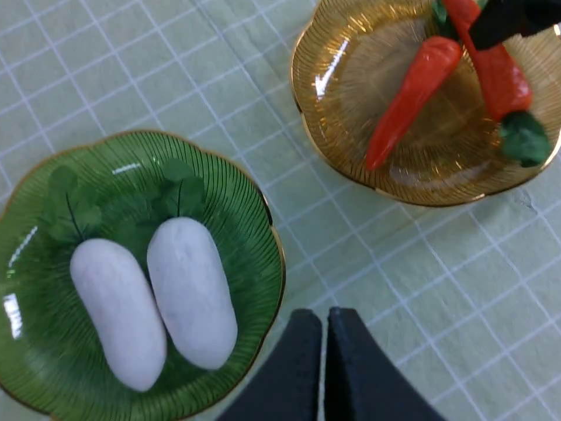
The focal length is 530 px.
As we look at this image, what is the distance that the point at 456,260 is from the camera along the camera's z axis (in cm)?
45.1

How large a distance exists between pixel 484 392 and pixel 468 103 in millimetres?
258

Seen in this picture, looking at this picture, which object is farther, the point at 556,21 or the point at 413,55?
the point at 413,55

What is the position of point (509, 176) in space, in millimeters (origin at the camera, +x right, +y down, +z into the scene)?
(194, -29, 439)

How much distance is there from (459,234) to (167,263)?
24.9 cm

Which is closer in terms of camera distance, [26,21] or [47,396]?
[47,396]

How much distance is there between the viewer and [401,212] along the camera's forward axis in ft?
1.520

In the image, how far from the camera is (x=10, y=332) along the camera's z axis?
430mm

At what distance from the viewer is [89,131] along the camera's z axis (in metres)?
0.503

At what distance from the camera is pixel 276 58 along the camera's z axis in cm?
51.1

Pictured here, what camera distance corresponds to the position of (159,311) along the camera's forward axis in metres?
0.416

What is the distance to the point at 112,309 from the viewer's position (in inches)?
15.79

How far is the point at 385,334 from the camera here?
0.437m

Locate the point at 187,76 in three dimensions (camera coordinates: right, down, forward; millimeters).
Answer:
(-88, -127, 512)

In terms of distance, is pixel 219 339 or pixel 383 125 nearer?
pixel 219 339

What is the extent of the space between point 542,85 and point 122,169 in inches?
14.93

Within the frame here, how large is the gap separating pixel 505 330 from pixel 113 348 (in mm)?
314

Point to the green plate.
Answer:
(246, 234)
